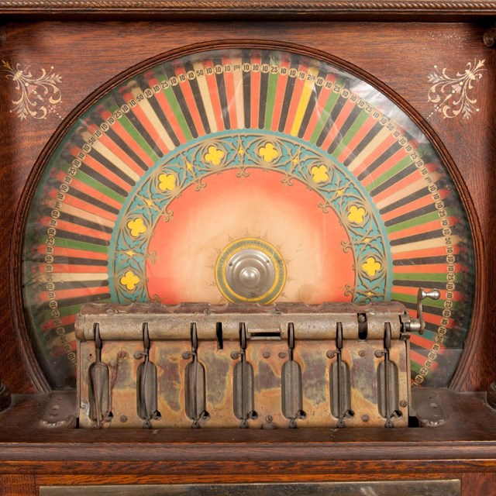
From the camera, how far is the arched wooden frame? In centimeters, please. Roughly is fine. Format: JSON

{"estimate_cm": 98}

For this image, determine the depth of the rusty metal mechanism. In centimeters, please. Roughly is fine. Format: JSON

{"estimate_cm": 93}

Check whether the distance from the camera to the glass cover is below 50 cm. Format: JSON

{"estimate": false}

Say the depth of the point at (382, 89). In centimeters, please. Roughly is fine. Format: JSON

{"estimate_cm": 100}

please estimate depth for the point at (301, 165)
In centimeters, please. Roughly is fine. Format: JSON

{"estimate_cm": 101}

